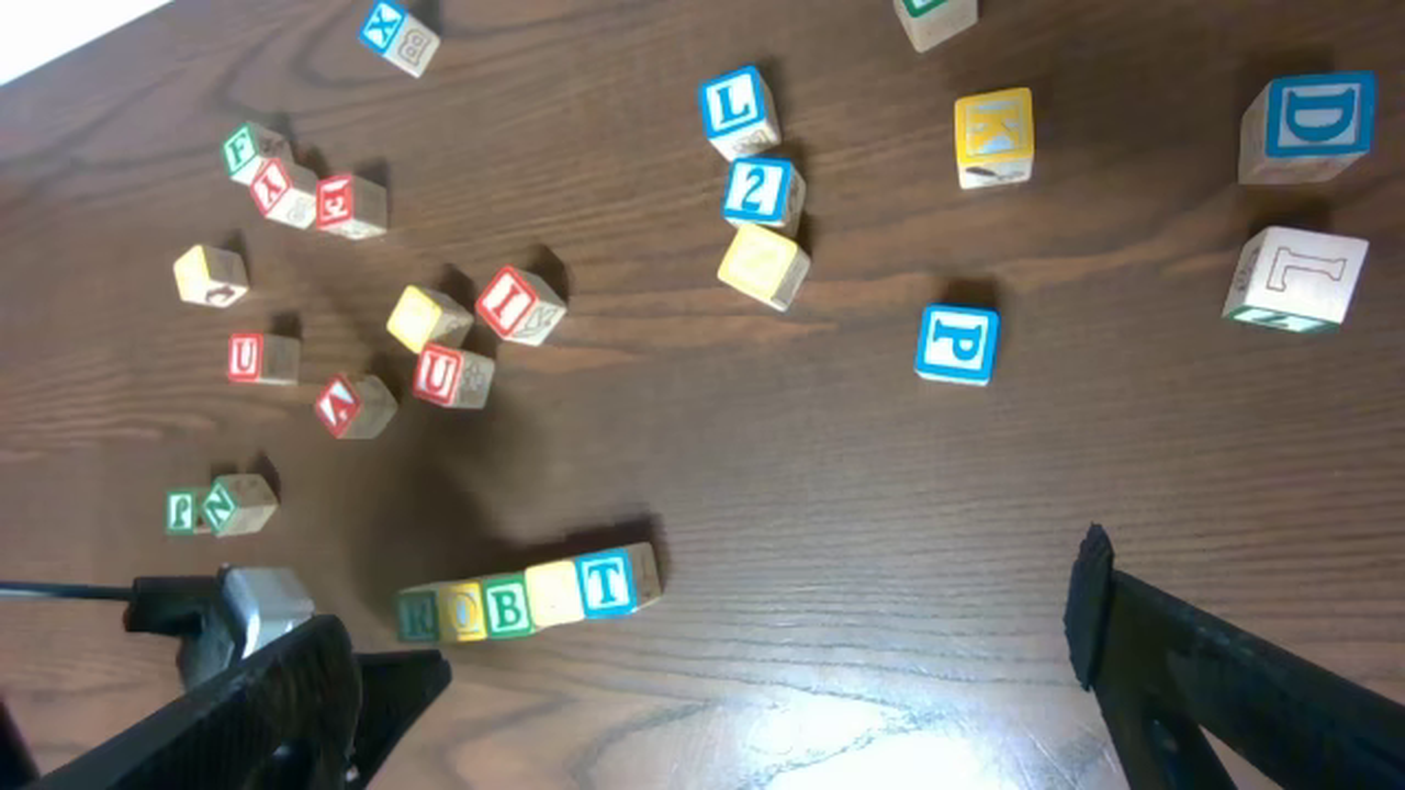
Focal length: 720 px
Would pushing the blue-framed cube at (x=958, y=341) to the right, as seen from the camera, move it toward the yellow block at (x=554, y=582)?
no
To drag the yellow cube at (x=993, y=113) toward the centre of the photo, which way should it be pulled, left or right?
left
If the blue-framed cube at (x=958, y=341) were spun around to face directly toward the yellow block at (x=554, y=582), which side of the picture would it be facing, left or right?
left
